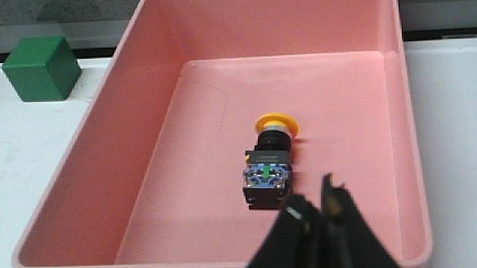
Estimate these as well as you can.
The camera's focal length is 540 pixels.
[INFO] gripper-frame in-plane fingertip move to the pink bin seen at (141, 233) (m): left 0.139; down 0.193
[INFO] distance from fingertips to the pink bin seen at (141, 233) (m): 0.359
